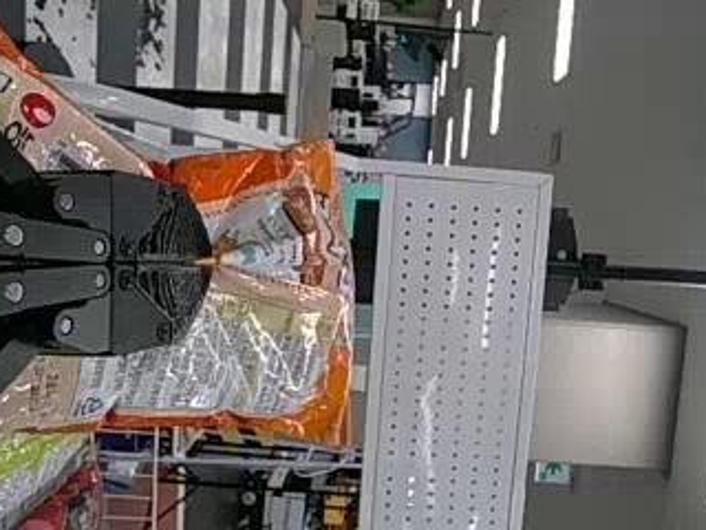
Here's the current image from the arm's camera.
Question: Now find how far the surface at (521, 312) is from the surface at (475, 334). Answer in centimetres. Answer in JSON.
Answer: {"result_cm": 6.0}

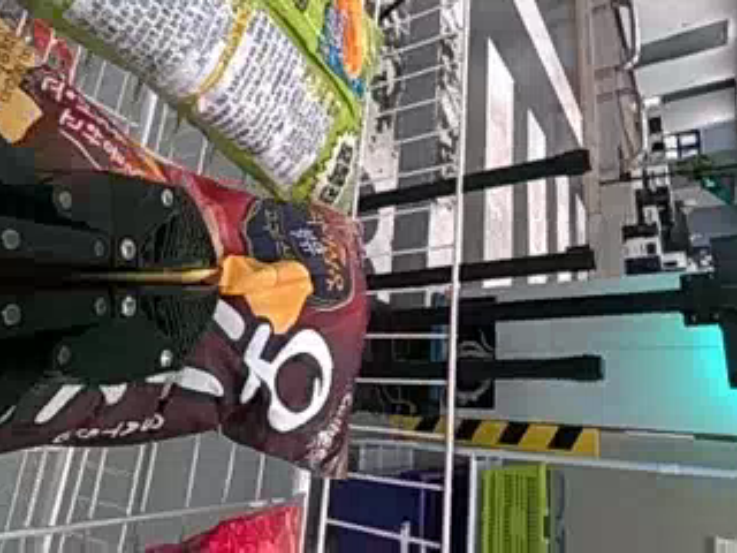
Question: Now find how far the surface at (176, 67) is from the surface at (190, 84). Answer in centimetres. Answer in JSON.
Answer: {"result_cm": 0.8}

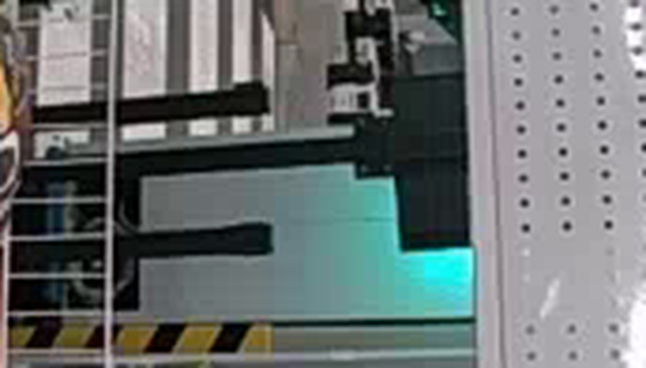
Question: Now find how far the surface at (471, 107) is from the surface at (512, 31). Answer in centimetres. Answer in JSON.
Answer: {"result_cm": 5.7}

